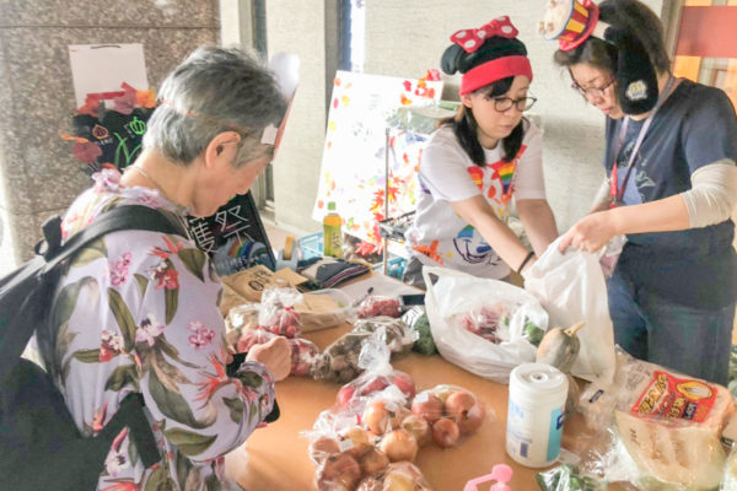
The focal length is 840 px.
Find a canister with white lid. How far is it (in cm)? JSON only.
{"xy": [536, 414], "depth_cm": 164.1}
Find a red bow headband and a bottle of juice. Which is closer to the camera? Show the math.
Red bow headband: pixel (491, 65), depth ≈ 230.4 cm
Bottle of juice: pixel (332, 232), depth ≈ 278.2 cm
Depths: 230.4 < 278.2
Answer: red bow headband
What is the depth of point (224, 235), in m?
2.509
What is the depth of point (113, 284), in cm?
144.3
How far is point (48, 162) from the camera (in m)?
2.201
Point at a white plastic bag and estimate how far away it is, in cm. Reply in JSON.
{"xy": [575, 305], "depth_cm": 198.2}
